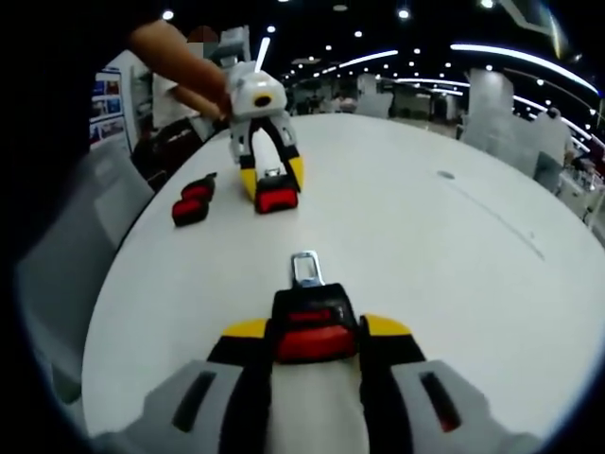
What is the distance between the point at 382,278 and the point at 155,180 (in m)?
1.967

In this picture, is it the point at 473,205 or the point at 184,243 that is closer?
the point at 184,243

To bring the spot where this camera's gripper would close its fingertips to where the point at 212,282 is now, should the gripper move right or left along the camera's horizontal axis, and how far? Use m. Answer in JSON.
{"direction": "left", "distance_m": 0.092}

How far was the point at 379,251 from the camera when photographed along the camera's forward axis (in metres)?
0.181

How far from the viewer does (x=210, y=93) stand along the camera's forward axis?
0.812 feet

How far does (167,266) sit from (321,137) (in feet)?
1.957

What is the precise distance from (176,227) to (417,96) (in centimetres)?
619.6

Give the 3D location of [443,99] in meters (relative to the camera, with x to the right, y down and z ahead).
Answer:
(3.520, -3.451, 3.452)

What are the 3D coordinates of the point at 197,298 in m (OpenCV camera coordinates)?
(-0.097, 0.058, 0.147)

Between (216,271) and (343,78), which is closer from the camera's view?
(216,271)

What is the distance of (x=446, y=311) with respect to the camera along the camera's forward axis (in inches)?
4.71

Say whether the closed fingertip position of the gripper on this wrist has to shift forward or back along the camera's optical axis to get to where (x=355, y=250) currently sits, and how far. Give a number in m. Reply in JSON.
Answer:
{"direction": "forward", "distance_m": 0.058}

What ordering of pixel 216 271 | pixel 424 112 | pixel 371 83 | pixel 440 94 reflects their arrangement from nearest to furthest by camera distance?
pixel 216 271, pixel 440 94, pixel 424 112, pixel 371 83

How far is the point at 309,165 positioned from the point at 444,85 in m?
5.773

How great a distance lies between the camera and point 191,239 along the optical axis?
214 millimetres

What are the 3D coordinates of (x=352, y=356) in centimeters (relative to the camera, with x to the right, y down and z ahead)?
(2.5, 7.2, 9.8)

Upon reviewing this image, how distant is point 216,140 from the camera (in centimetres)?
87.1

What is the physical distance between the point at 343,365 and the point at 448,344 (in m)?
0.077

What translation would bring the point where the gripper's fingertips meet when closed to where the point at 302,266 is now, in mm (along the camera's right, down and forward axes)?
(-9, -33, 40)

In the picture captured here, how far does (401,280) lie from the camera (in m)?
0.151

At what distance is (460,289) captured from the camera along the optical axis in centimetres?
13.2

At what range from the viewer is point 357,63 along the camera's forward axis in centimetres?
413.0

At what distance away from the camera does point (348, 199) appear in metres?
0.263

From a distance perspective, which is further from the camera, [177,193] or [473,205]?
[177,193]

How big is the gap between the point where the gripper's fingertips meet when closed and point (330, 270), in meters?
0.051

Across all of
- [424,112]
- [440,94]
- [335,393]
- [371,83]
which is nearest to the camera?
[335,393]

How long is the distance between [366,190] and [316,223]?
109 millimetres
